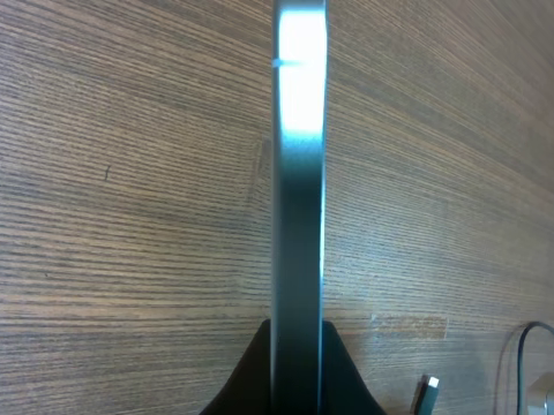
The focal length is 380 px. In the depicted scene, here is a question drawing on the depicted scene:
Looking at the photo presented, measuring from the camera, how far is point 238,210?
0.628 ft

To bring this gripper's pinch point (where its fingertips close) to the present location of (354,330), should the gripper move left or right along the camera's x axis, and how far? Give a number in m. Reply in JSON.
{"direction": "right", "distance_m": 0.045}

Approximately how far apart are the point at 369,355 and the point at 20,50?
241mm

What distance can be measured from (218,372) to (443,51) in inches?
10.79

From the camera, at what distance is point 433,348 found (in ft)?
0.907

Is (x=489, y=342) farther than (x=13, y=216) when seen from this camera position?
Yes

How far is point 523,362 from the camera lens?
0.355 m

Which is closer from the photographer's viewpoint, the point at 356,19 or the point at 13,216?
the point at 13,216

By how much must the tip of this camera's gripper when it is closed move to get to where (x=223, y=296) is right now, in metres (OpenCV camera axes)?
(-0.031, 0.010, 0.092)

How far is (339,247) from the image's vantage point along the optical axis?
227 mm

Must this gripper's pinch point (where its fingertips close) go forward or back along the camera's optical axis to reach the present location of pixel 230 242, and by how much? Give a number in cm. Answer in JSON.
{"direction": "forward", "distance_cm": 9.4}

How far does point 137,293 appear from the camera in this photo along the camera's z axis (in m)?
0.167

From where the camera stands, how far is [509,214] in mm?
337

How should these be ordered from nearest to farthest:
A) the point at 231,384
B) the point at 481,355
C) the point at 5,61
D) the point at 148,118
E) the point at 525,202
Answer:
the point at 231,384
the point at 5,61
the point at 148,118
the point at 481,355
the point at 525,202

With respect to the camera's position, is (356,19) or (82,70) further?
(356,19)

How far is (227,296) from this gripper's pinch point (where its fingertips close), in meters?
0.099

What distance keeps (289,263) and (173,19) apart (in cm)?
15.6

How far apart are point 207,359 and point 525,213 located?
1.099ft

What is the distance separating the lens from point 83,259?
0.511 ft

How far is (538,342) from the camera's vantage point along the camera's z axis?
14.62 inches

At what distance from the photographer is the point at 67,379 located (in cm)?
15.3

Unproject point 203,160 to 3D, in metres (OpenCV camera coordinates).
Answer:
(-0.035, -0.022, 0.182)

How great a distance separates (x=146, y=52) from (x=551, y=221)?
1.397 ft

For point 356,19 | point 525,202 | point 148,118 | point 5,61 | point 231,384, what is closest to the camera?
point 231,384

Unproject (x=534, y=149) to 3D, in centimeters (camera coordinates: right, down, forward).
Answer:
(26.3, -5.9, 36.3)

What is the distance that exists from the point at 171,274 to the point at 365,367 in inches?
5.67

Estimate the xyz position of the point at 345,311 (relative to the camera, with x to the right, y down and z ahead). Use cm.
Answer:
(4.3, 6.5, 23.0)
